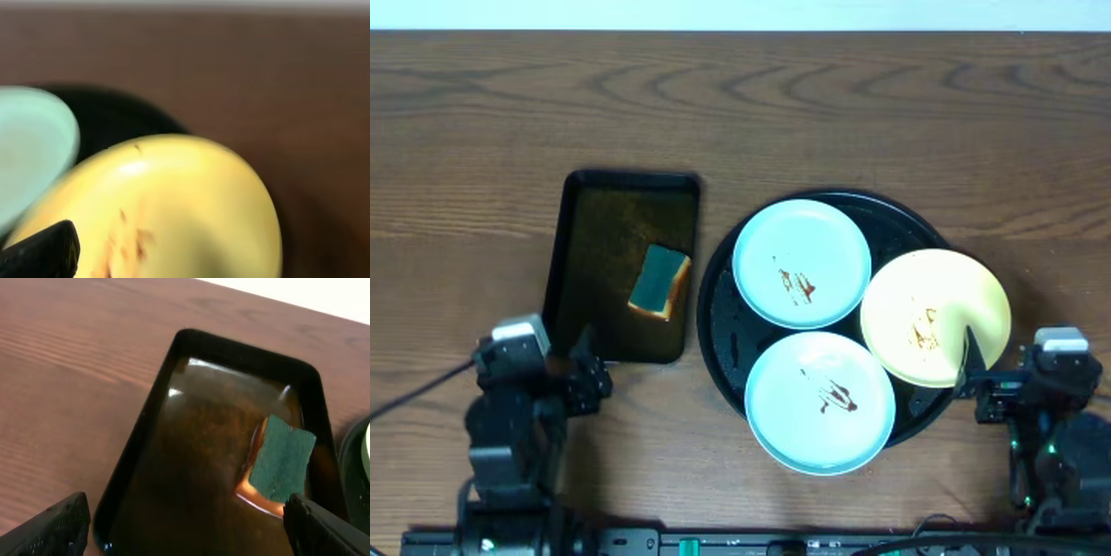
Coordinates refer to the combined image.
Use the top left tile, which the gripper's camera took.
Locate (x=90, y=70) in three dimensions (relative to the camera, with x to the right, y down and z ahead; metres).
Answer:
(-0.118, -0.088, 0.414)

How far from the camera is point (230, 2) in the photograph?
0.54 meters

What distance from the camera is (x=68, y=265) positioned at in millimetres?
97

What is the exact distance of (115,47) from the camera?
0.45m

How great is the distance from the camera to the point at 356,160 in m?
0.28

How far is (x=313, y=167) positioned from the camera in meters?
0.28

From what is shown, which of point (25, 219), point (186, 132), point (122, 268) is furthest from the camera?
point (186, 132)

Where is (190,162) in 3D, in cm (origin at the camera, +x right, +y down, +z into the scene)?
(0.5, 2.0, 25.6)

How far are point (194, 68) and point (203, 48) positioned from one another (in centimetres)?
5.3

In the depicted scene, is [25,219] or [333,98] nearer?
[25,219]

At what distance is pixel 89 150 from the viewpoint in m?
0.31

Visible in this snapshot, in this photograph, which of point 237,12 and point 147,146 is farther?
point 237,12

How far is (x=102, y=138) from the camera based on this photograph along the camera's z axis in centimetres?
32.0

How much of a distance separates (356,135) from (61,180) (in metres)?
0.28

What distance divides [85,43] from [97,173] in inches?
10.72

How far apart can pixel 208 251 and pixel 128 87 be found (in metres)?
0.24

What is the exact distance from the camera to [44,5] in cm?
57.1

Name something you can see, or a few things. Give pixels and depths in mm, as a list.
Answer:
- yellow plate (182, 224): 226 mm
